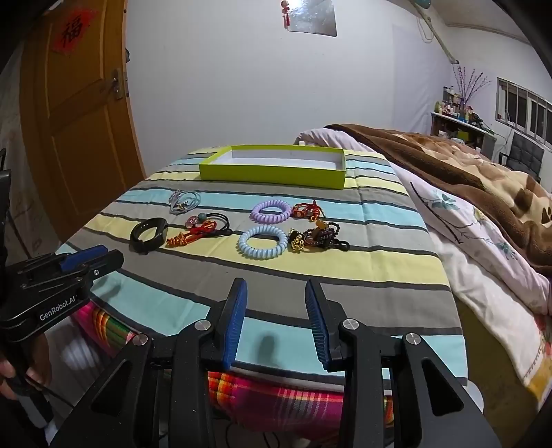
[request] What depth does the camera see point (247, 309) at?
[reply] 0.167 m.
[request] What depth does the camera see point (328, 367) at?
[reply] 0.065 m.
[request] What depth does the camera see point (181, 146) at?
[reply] 1.275 m.
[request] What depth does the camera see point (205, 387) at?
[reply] 0.052 m.
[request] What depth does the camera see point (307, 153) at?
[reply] 0.461 m.
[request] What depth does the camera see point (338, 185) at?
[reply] 0.335 m.
